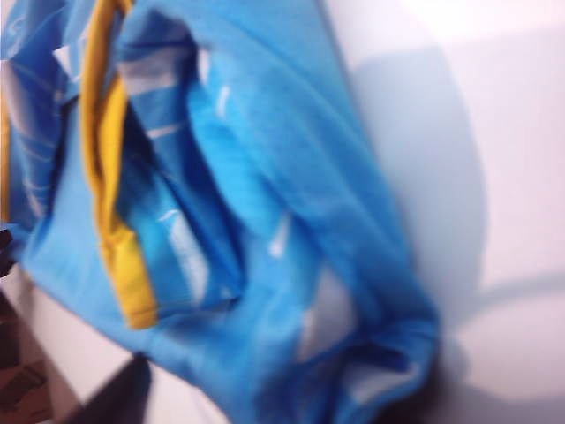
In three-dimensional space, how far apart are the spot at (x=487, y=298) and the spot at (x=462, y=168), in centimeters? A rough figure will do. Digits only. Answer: 3
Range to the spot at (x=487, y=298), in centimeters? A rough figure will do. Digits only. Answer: 8
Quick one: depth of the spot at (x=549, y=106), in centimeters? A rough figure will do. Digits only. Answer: 7
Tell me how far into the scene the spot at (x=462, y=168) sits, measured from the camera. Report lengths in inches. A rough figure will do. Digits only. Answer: 3
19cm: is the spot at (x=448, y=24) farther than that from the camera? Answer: no
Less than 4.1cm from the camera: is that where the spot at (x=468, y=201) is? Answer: no
